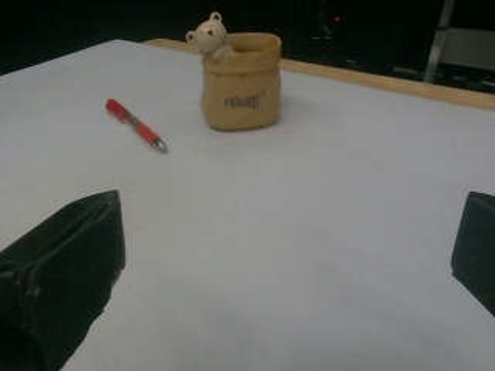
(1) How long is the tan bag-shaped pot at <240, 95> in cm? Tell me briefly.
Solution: About 10 centimetres, I think.
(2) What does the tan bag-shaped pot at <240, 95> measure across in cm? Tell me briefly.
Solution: 7 centimetres, roughly.
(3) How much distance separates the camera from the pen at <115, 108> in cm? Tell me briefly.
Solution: Somewhere near 38 centimetres.
